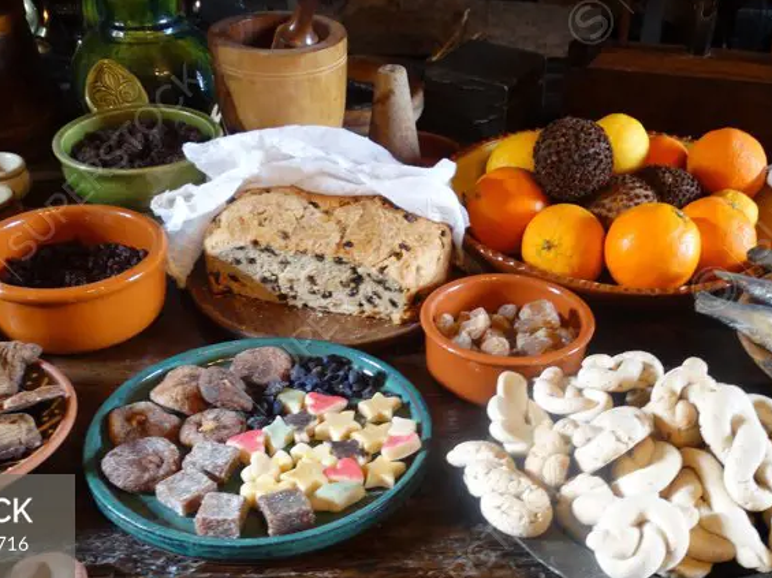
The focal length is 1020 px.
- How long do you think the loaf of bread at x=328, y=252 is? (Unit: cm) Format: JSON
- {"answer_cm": 21.7}
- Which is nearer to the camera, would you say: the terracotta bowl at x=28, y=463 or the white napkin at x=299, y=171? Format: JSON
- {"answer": "terracotta bowl"}
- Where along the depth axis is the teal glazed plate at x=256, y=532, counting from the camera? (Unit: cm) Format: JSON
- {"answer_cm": 69.3}
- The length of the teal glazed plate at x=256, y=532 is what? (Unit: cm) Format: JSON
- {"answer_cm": 23.3}
